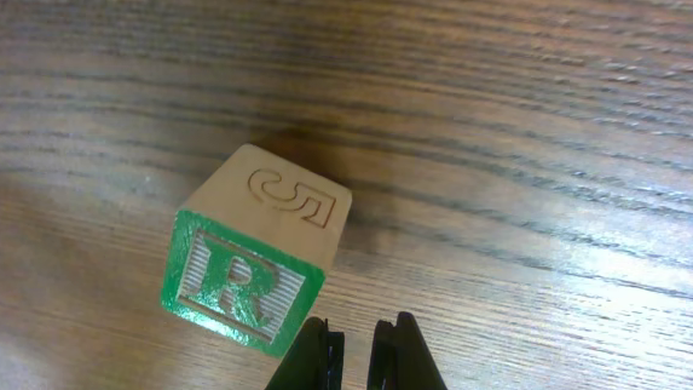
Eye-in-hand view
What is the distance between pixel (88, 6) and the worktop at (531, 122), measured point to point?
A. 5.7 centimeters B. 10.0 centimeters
B
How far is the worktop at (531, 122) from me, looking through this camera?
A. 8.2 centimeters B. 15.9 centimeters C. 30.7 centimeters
A
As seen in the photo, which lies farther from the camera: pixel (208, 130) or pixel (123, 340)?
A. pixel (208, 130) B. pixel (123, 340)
B
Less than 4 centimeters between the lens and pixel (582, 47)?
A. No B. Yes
A
